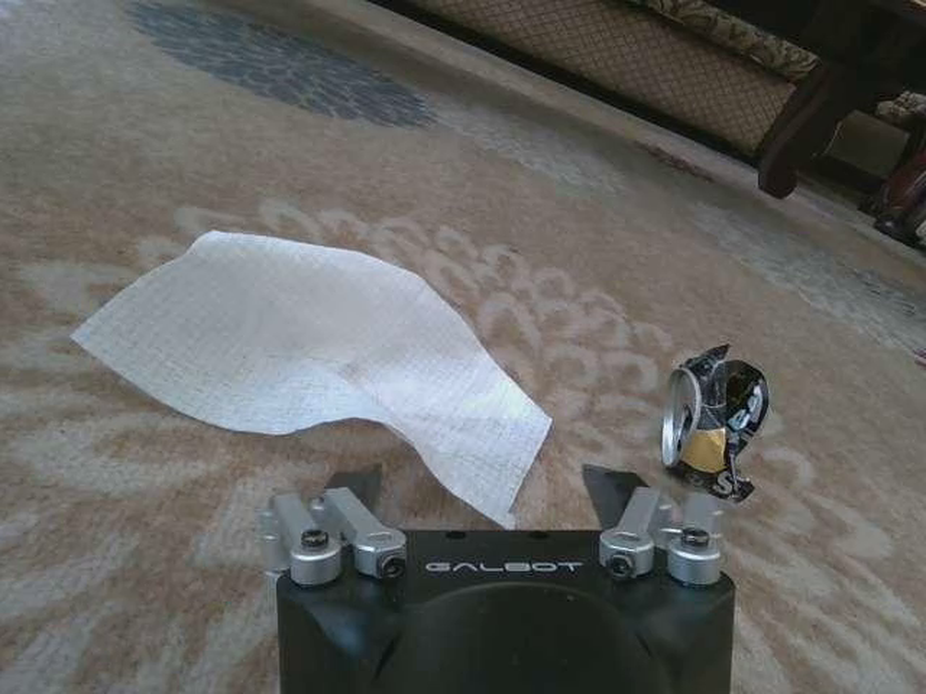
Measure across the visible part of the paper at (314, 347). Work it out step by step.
True size ≈ 18.9 cm
Opposite edges: (132, 284), (547, 429)
Size in the image = √((547 − 132)² + (429 − 284)²) = 440 px
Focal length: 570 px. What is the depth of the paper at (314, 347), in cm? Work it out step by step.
Depth = focal length × true size ÷ size in the image = 570 × 18.9 ÷ 440 = 24.5 cm
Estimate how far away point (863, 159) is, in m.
2.359
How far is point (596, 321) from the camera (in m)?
0.414
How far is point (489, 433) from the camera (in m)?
0.264
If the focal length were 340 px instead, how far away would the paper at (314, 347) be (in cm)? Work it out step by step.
Depth = focal length × true size ÷ size in the image = 340 × 18.9 ÷ 440 = 14.6 cm
